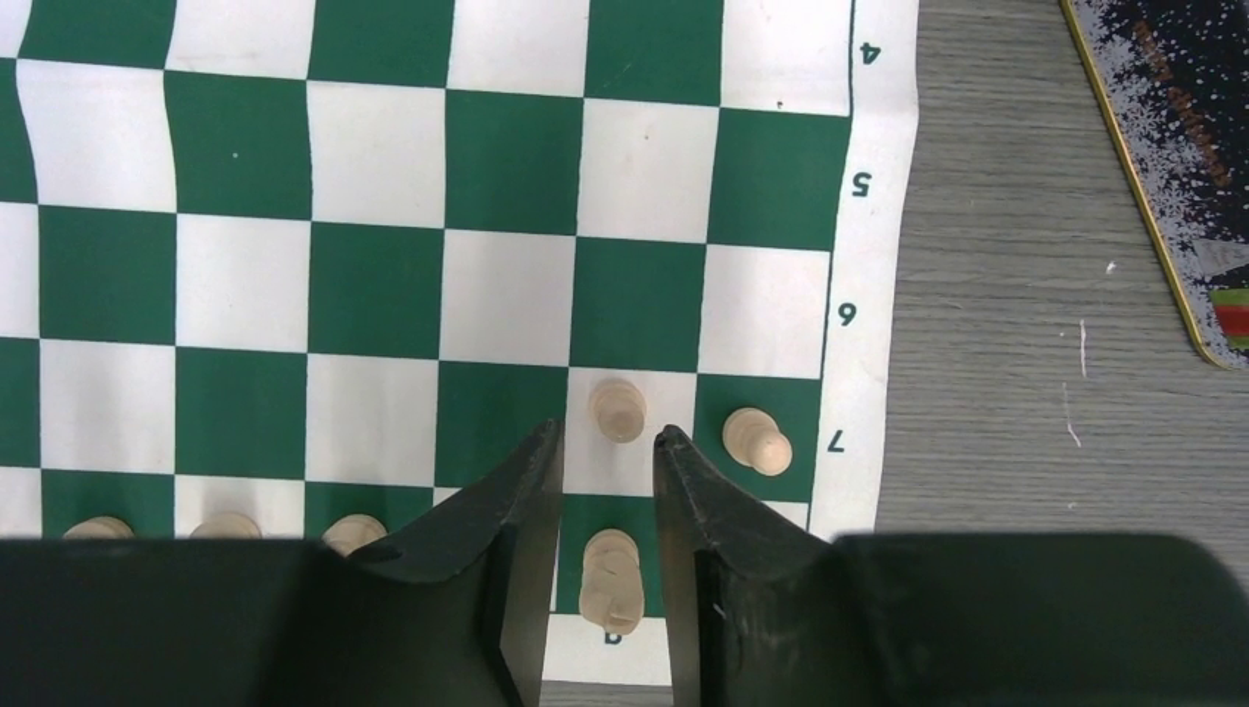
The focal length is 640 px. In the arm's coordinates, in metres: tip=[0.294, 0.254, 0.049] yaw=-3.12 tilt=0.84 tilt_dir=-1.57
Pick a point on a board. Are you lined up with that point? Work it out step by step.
Board: at (388, 217)
Going straight down, the gripper lands at: (603, 422)
Gap right in the image ≈ -0.060 m
Gap up in the image ≈ 0.057 m
Image right, in the arm's axes = (cos(yaw), sin(yaw)) = (cos(-3.12), sin(-3.12)) = (-1.000, -0.022)
Image up, in the arm's axes = (-sin(yaw), cos(yaw)) = (0.022, -1.000)
Move = gap right × image right + gap up × image up = -0.060 × (-1.000, -0.022) + 0.057 × (0.022, -1.000) = (0.061, -0.056) m
Target = tip + move = (0.294, 0.254) + (0.061, -0.056) = (0.355, 0.198) m
Length of the move = √(0.061² + (-0.056)²) = 0.083 m
Lined up (within 0.02 m)? 0.083 ≥ 0.02, so no
